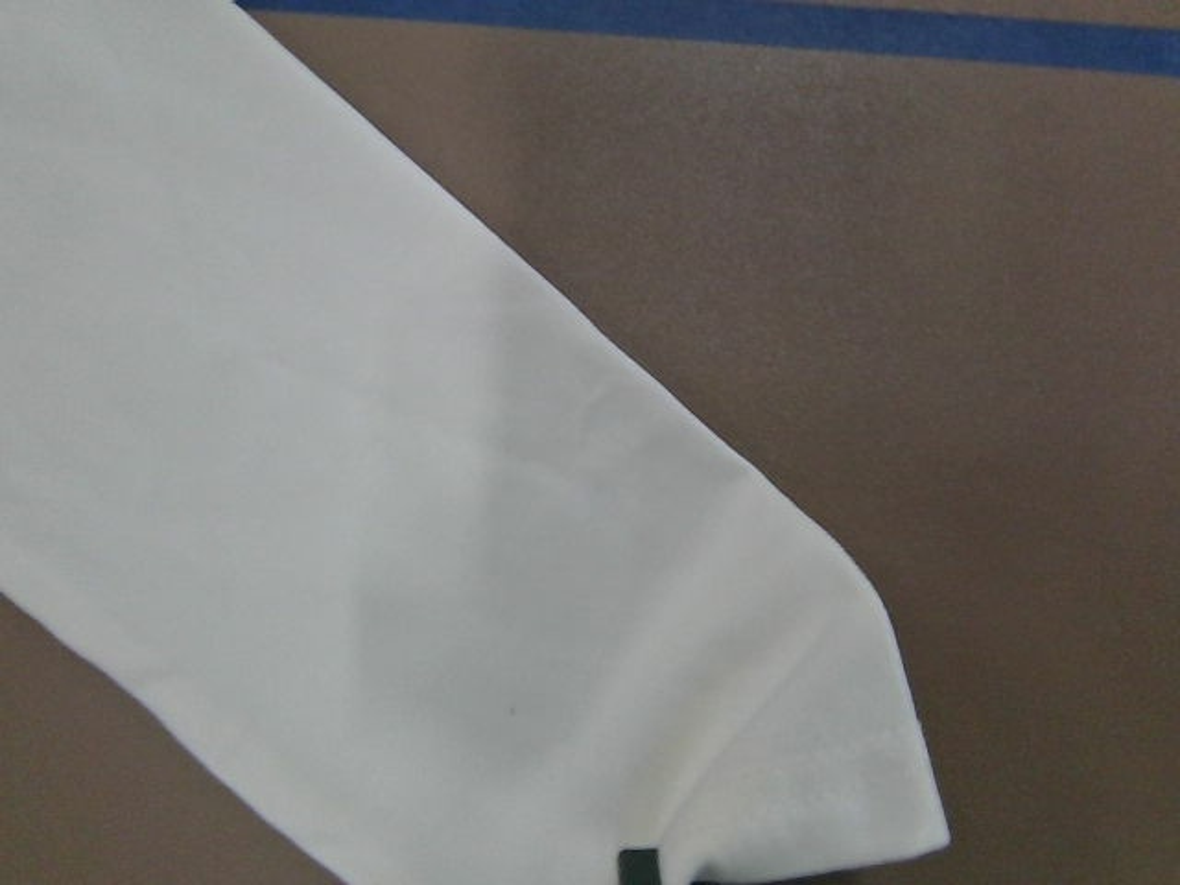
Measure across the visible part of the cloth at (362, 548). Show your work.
Actual span ≈ 12.9 cm
Edges: (188, 747), (574, 310)
Apparent span = √((574 − 188)² + (747 − 310)²) = 583 px
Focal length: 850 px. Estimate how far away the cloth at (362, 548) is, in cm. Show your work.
Distance = focal length × actual span / apparent span = 850 × 12.9 / 583 = 18.8 cm
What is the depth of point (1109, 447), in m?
0.177
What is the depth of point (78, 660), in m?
0.193
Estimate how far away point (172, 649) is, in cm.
19.1
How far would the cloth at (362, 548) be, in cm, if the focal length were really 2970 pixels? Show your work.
Distance = focal length × actual span / apparent span = 2970 × 12.9 / 583 = 65.7 cm
